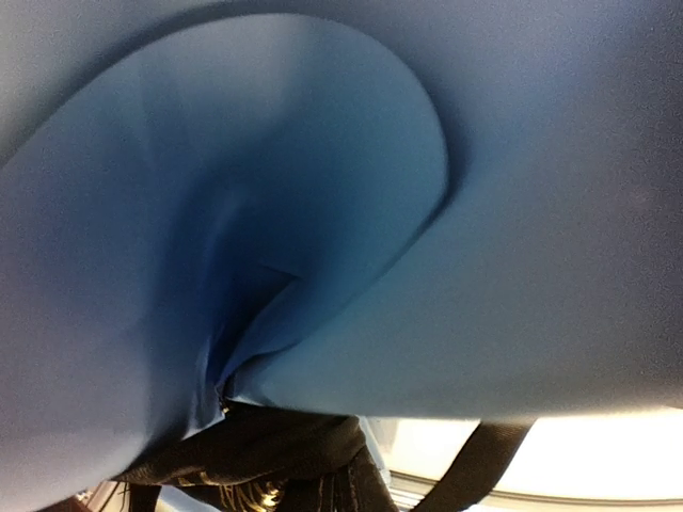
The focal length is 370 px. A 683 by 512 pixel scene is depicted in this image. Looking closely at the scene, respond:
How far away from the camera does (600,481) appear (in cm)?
16.4

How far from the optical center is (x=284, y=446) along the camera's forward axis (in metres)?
0.075

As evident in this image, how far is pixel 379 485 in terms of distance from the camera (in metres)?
0.065

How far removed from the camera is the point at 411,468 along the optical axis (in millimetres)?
239

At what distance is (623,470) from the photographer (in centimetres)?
14.7

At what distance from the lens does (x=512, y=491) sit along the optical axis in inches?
8.31

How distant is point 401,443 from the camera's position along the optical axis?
0.212 metres

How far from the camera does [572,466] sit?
16.1cm
